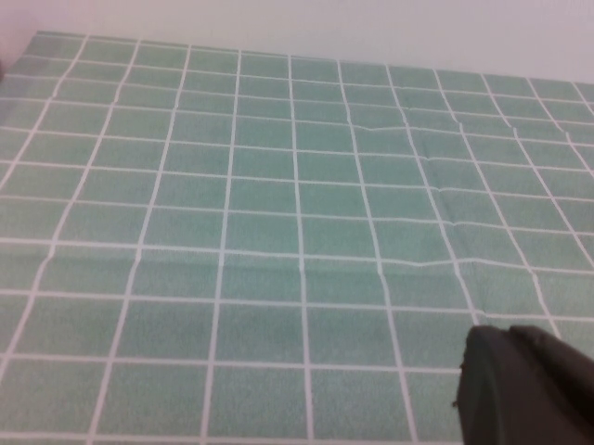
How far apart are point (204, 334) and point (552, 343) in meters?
0.217

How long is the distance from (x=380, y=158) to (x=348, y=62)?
177mm

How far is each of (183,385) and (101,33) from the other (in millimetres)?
419

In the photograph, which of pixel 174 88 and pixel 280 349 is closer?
pixel 280 349

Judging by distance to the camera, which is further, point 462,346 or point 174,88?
point 174,88

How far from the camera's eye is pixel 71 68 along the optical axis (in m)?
0.514

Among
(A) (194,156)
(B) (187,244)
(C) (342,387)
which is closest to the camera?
(C) (342,387)

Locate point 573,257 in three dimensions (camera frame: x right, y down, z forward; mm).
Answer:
(183, 18, 368)

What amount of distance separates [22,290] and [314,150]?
23.2 centimetres

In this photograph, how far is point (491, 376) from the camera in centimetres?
9.3

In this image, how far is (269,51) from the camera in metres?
0.575

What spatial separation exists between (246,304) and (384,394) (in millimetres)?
89

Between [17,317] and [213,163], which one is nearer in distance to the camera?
[17,317]

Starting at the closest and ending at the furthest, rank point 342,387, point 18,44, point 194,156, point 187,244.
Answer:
point 342,387 → point 187,244 → point 194,156 → point 18,44

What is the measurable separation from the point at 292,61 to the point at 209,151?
0.613 feet

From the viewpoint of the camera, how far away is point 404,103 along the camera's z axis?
0.519 meters

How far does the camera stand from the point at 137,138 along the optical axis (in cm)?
43.6

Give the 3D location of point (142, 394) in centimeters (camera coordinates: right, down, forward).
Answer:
(-7.0, 7.8, 26.8)

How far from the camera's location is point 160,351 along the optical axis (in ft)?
0.939

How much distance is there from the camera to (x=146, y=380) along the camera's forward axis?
273 millimetres

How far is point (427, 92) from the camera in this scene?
1.774 feet

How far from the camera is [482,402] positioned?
0.100 metres

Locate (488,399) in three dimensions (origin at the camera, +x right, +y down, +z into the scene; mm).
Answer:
(33, 28, 95)
